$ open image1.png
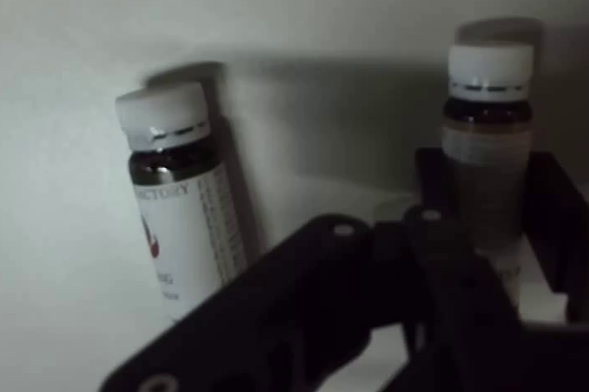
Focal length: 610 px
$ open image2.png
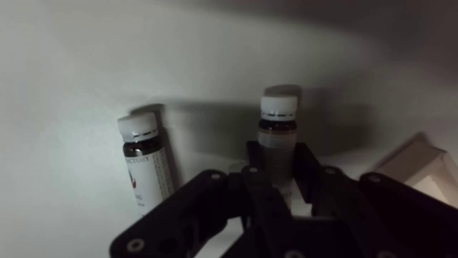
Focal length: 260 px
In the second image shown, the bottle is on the left.
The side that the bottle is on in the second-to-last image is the left.
